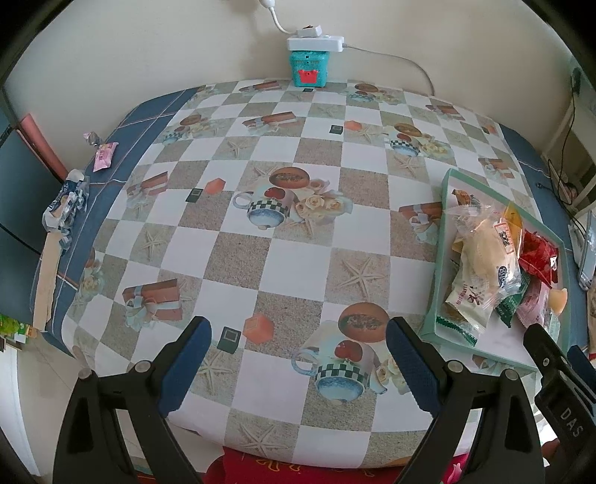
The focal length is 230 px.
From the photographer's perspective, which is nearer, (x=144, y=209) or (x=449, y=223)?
(x=449, y=223)

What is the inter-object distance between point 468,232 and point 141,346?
1.224 feet

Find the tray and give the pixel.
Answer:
(443, 261)

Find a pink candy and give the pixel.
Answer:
[104, 156]

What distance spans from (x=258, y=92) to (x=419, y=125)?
0.343m

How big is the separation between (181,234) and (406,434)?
1.121ft

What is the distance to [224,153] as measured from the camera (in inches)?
12.68

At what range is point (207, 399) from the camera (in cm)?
18.0

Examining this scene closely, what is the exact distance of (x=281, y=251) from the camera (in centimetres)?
24.6

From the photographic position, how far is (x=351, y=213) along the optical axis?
26.1 cm

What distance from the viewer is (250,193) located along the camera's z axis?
0.925ft

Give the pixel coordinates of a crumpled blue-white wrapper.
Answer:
[67,201]

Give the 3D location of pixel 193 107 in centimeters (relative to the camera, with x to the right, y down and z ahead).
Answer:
(-23.9, -34.3, 40.9)

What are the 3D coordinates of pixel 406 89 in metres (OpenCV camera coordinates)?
(0.261, -0.398, 0.393)

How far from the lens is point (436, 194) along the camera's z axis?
0.267 meters

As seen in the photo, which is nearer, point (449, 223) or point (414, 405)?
point (414, 405)

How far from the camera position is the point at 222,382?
0.617ft

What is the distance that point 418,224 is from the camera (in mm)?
249

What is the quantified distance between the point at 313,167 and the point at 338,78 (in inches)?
13.52

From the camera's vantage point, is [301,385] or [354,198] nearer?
[301,385]

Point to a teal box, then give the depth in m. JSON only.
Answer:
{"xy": [309, 69], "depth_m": 0.359}
